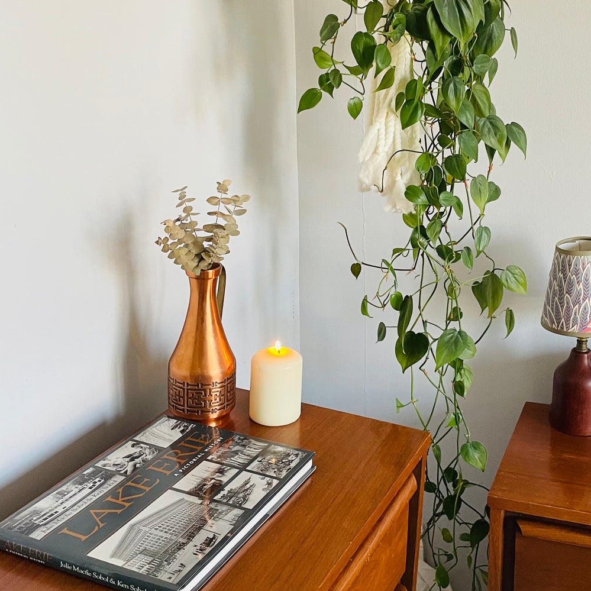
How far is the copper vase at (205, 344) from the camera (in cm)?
113.5
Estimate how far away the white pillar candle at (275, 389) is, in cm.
115.3
